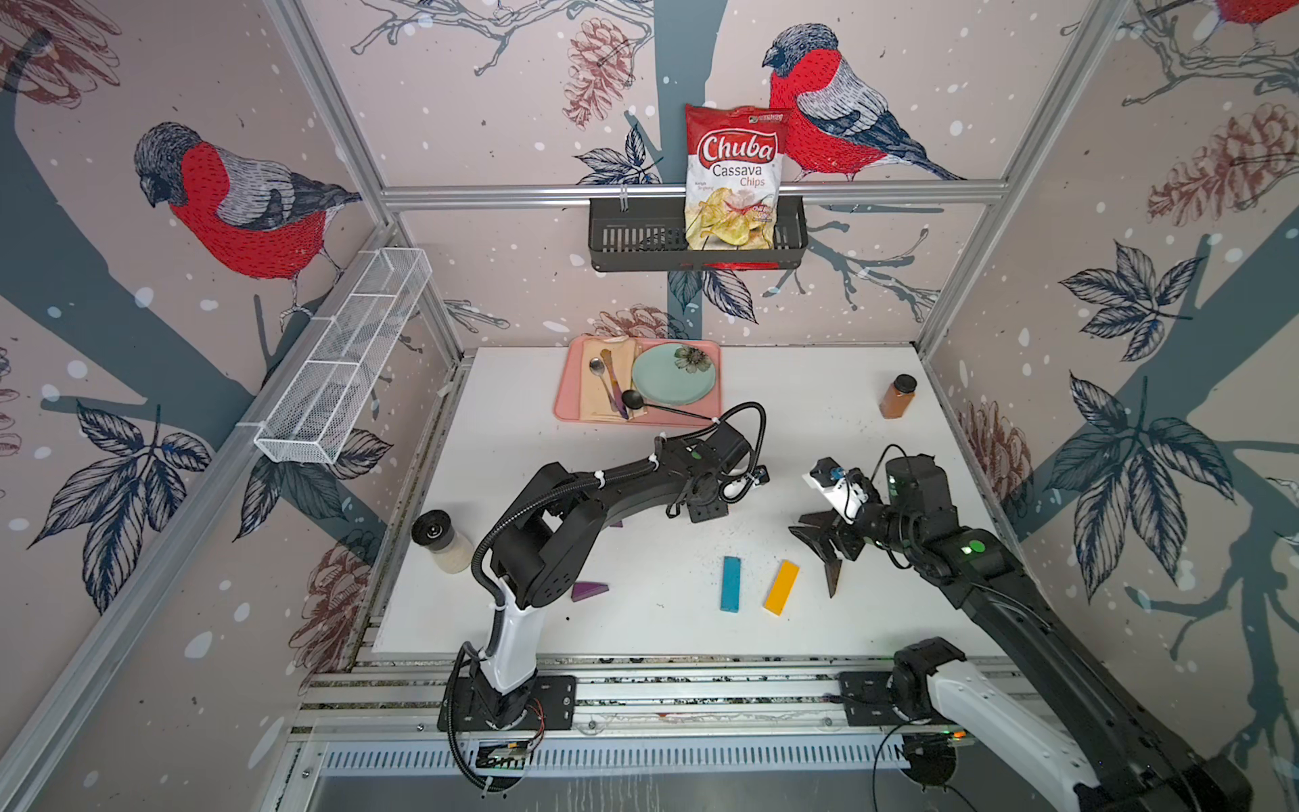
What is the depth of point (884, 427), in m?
1.082
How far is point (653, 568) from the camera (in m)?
0.883
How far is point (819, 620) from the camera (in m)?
0.830
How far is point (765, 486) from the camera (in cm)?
85.3
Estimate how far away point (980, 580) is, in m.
0.516
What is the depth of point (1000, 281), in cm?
98.8
